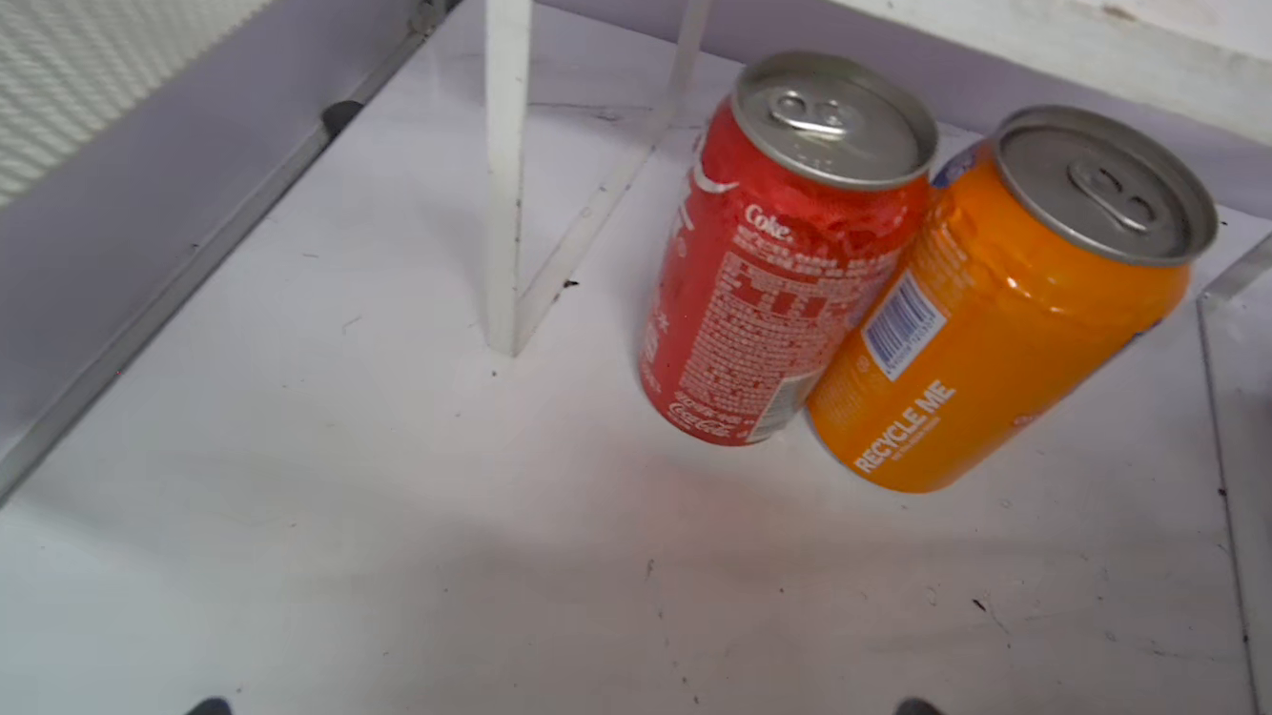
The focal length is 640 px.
- pixel of the red can: column 780, row 256
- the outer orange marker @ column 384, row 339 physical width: Not visible
- orange can (x, y): column 1009, row 295
